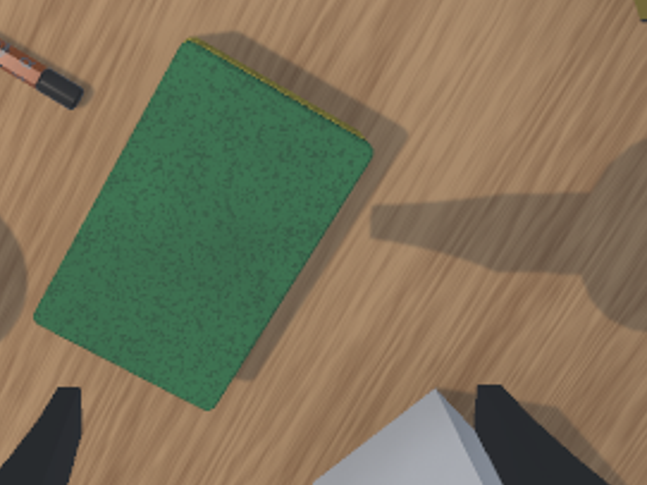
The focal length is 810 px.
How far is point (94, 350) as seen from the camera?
0.248m

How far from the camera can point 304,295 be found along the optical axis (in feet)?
0.911

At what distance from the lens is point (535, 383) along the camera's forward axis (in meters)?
0.297

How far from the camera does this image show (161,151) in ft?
0.758

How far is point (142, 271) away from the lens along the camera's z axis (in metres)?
0.242

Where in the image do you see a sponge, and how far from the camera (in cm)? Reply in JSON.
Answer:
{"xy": [204, 225], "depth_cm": 24.0}

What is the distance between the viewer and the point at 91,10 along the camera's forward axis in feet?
0.790
